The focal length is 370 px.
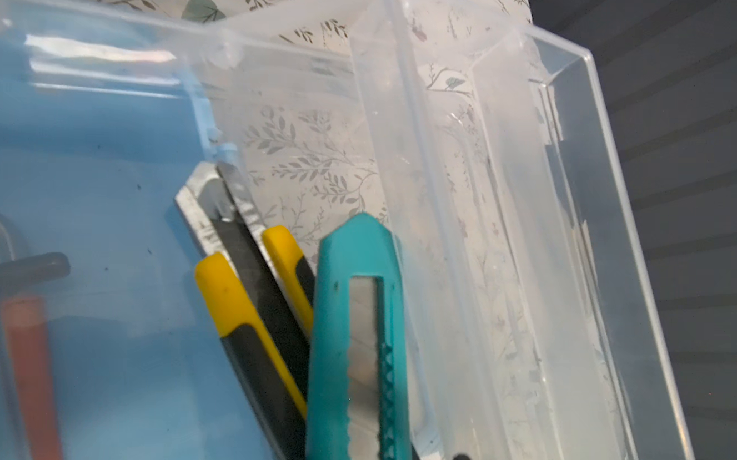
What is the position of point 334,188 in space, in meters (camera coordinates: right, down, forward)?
(-0.020, -0.022, 0.232)

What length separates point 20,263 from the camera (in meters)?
0.14

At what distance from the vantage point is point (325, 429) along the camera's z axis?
0.08 m

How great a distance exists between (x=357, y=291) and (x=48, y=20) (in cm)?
8.7

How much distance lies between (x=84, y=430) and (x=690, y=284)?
53.0 centimetres

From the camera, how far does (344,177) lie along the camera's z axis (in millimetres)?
239

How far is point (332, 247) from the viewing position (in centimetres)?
10.2

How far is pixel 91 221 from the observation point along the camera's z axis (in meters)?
0.15

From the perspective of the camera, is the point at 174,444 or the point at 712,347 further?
the point at 712,347

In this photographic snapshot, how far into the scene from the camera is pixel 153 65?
0.348 feet

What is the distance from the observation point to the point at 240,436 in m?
0.16

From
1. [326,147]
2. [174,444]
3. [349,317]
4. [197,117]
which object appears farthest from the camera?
[326,147]

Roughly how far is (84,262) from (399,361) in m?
0.13

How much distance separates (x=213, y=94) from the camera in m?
0.12

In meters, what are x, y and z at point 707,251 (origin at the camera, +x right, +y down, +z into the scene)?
(0.360, 0.022, 0.388)

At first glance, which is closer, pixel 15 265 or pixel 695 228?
pixel 15 265

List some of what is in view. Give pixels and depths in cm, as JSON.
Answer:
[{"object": "teal utility knife", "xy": [333, 363], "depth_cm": 9.0}, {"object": "yellow-black knife", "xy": [240, 323], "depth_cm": 9.6}]

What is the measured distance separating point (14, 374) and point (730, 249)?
21.72 inches
